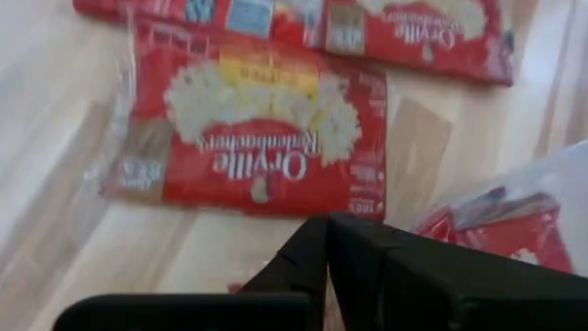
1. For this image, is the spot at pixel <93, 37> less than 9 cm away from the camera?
no
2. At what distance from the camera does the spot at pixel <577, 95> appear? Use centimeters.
Its depth is about 32 cm.
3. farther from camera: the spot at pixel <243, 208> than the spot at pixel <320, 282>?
yes
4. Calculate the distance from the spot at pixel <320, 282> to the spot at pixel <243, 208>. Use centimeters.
I get 13 cm.
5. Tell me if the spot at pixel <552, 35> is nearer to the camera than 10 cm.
no
